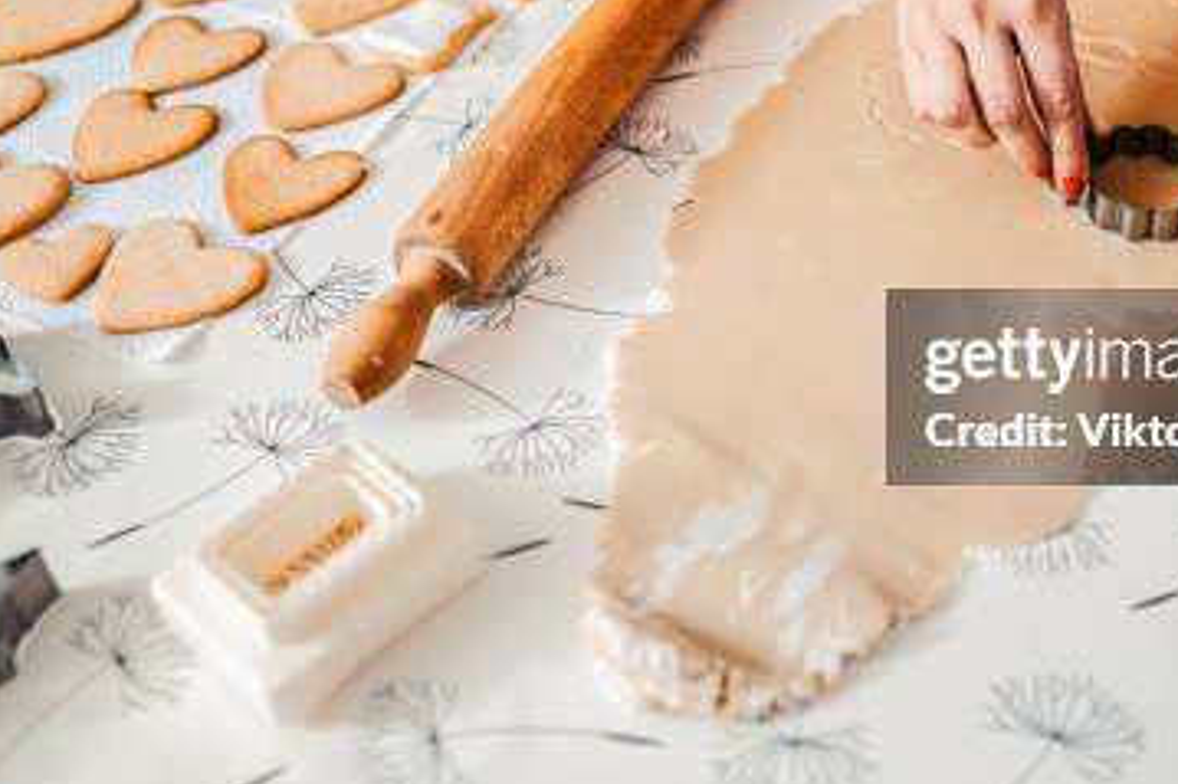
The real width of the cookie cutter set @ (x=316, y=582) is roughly 7 cm.
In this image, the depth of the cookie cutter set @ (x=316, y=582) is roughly 92 cm.
